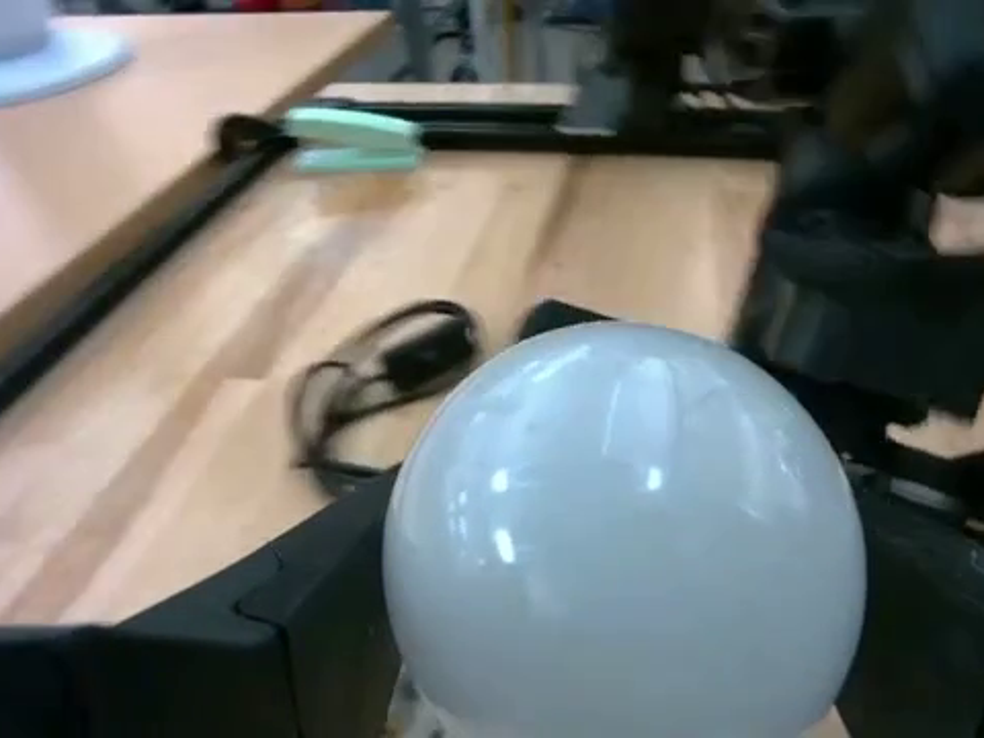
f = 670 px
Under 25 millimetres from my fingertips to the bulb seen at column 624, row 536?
no
